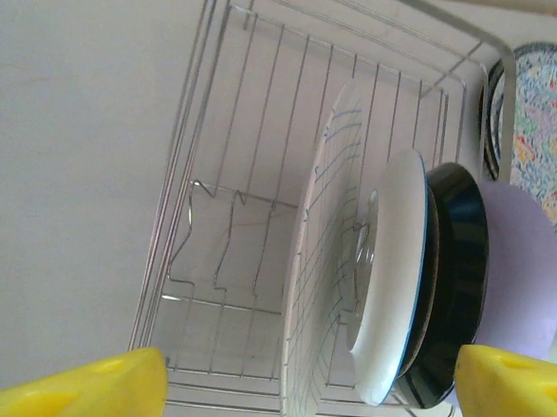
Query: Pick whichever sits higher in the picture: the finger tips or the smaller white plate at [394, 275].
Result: The smaller white plate at [394, 275].
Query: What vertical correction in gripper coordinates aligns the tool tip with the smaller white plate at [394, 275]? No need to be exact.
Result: 49 millimetres down.
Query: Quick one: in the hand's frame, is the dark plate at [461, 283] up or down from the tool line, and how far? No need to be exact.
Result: 60 millimetres down.
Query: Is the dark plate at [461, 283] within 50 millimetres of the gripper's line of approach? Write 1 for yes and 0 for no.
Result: 0
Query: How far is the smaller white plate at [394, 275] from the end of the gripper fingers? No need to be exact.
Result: 137 millimetres.
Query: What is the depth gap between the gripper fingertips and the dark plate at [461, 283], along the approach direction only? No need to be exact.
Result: 124 millimetres.
